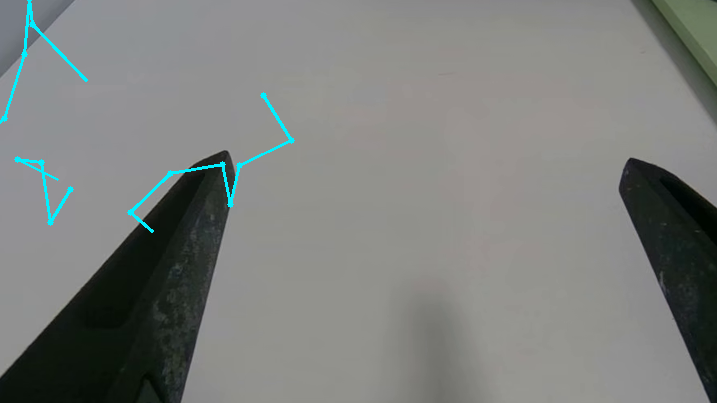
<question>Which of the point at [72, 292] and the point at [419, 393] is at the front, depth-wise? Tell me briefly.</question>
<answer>The point at [419, 393] is closer.</answer>
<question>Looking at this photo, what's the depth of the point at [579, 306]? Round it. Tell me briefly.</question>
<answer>19 centimeters, roughly.</answer>
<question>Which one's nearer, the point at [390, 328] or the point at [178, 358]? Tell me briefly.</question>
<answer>The point at [178, 358] is the nearer one.</answer>
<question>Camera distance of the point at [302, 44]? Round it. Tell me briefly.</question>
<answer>Roughly 34 centimeters.</answer>
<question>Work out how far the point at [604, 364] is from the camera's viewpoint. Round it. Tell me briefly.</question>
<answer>Around 18 centimeters.</answer>
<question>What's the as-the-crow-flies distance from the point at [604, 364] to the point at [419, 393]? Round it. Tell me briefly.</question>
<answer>Best guess: 6 centimeters.</answer>
